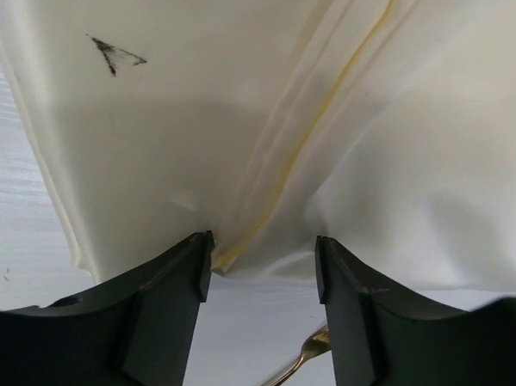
Tell me the distance from the viewpoint to the gold utensil.
A: 17.2 inches
B: 4.1 inches
C: 2.0 inches
D: 8.4 inches
D
Need to know: does aligning with the gold utensil require a leftward move of the jaws?
A: No
B: Yes
A
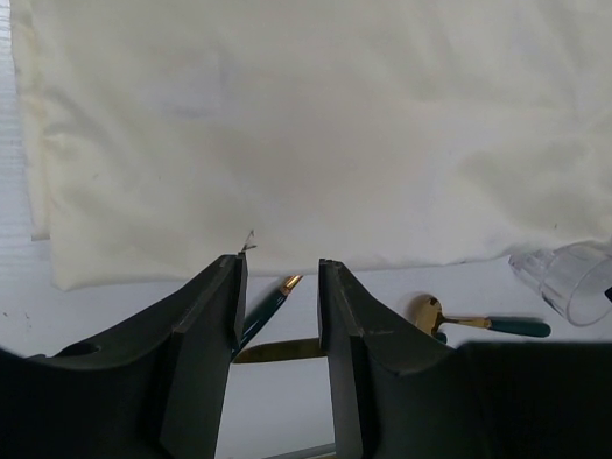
Tell me the distance from the viewpoint to the cloth at 371,101.
A: 11.7 inches
B: 8.2 inches
A
Need to know: does aligning with the cloth at 371,101 require a leftward move of the jaws?
A: No
B: Yes
A
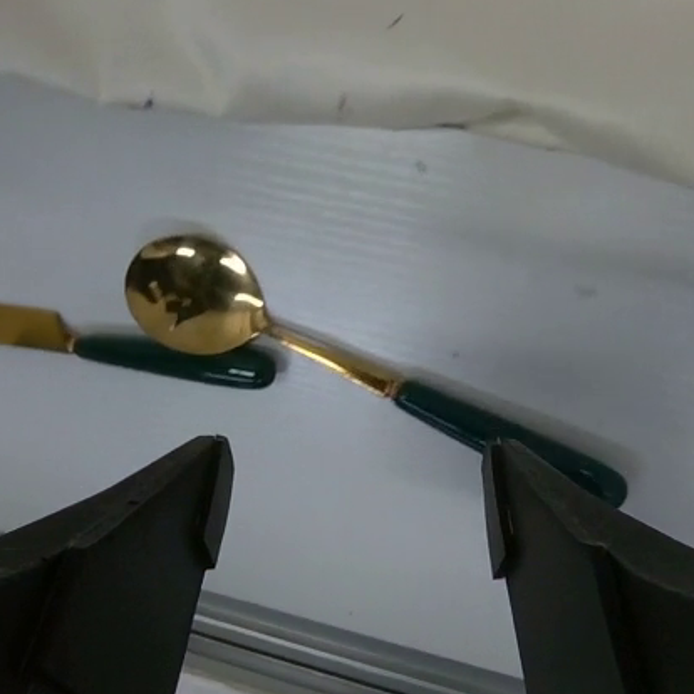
Tell me the distance from the viewpoint to the spoon.
A: 4.4 inches
B: 9.0 inches
B
Need to know: does aligning with the spoon require a leftward move of the jaws?
A: No
B: Yes
B
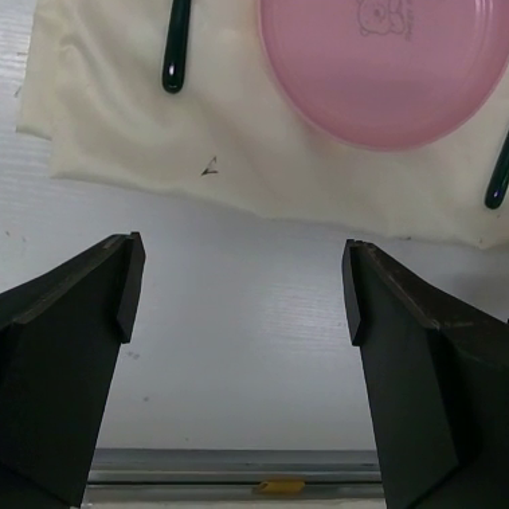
Tell me the distance from the viewpoint to the gold utensil at 175,55.
A: 7.3 inches
B: 14.1 inches
B
Need to know: does aligning with the green-handled utensil at 504,172 require a leftward move of the jaws?
A: Yes
B: No
B
